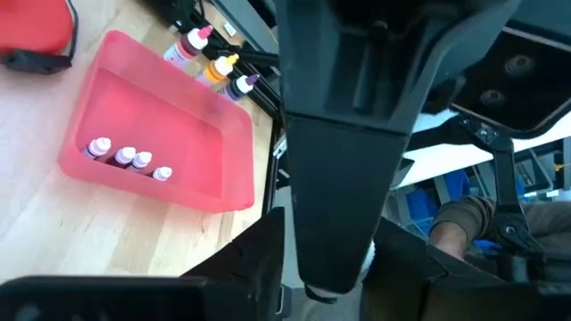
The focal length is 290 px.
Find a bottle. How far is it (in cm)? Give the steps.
Location: (187, 48)
Edge pixels: (182, 37), (198, 53)
Size in pixels = sqrt((198 - 182)^2 + (53 - 37)^2) = 23 px
Real size: about 3.3 cm
Depth = focal length * real size / size in pixels = 290 * 3.3 / 23 = 41.6 cm
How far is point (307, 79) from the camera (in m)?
0.072
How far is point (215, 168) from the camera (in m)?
0.509
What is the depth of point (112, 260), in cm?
32.8
